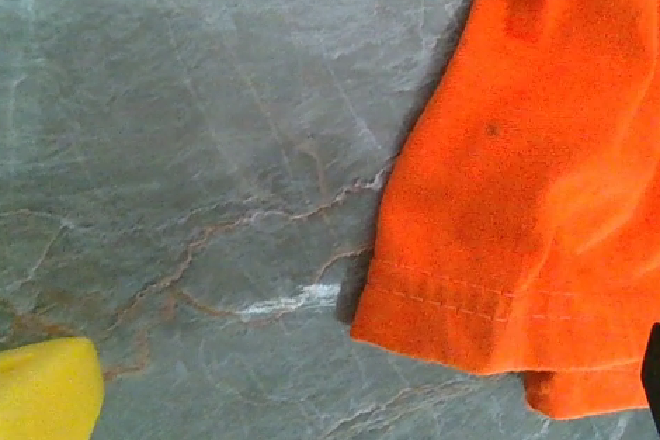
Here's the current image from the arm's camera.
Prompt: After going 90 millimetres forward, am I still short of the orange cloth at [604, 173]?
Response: no

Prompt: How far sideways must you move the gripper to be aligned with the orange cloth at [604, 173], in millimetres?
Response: 54 millimetres to the right

